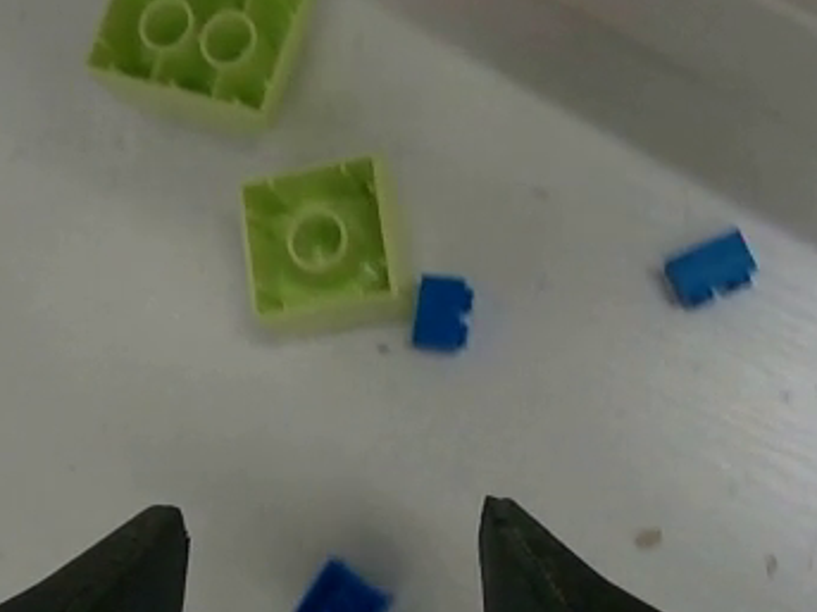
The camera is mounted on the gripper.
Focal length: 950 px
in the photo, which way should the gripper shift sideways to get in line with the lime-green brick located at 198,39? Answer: left
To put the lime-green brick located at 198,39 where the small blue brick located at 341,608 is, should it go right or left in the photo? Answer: right
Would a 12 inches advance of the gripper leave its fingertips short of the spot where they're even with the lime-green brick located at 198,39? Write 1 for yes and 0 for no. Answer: 0
